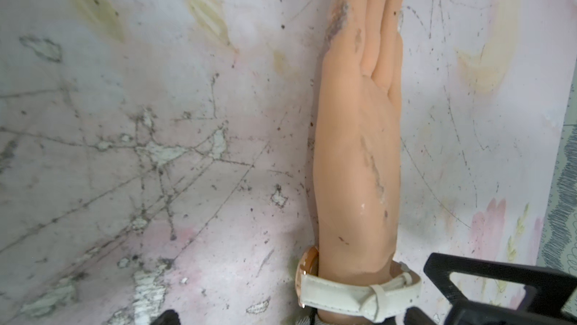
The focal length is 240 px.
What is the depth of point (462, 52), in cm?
22.9
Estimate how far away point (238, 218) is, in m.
0.133
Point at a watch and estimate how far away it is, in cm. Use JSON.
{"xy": [375, 301], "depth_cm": 12.0}
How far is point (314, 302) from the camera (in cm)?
13.0
